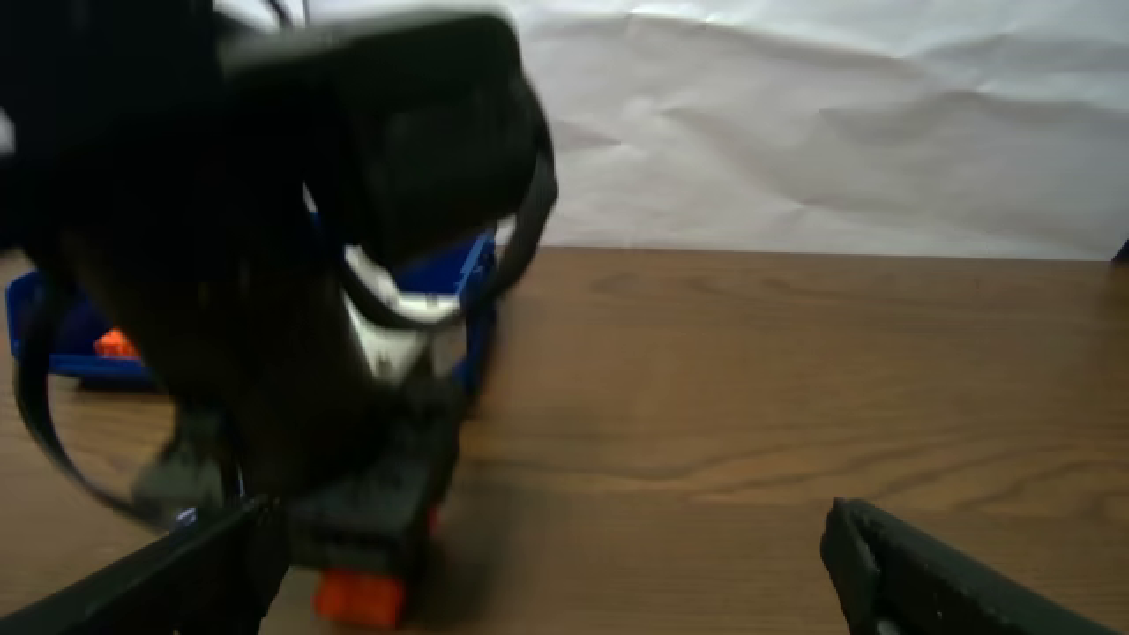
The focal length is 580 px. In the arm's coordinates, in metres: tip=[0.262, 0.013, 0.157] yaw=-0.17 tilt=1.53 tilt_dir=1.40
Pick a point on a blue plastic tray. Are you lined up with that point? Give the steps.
Blue plastic tray: at (76, 358)
Going straight down, the gripper lands: below the image
Error right in the image ≈ -0.326 m
Error up in the image ≈ 0.237 m
Image right, in the arm's axes = (cos(yaw), sin(yaw)) = (cos(-0.17), sin(-0.17)) = (0.986, -0.169)
Image up, in the arm's axes = (-sin(yaw), cos(yaw)) = (0.169, 0.986)
Move = error right × image right + error up × image up = -0.326 × (0.986, -0.169) + 0.237 × (0.169, 0.986) = (-0.281, 0.289) m
Goal = tip + move = (0.262, 0.013) + (-0.281, 0.289) = (-0.019, 0.302) m
Distance to move = √((-0.281)² + 0.289²) = 0.403 m
Lined up (within 0.02 m)? 0.403 ≥ 0.02, so no
